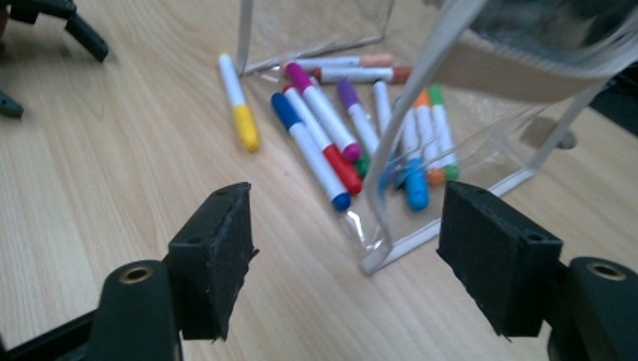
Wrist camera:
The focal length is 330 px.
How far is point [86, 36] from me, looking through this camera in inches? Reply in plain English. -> From where the picture was taken, point [86, 36] is about 12.2 in away.
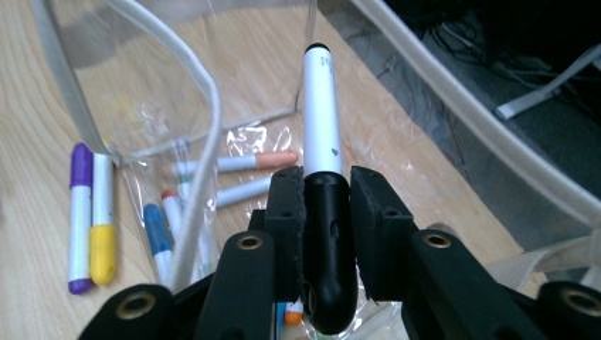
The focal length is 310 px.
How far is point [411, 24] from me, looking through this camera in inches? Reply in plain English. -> From where the picture was taken, point [411, 24] is about 63.2 in away.
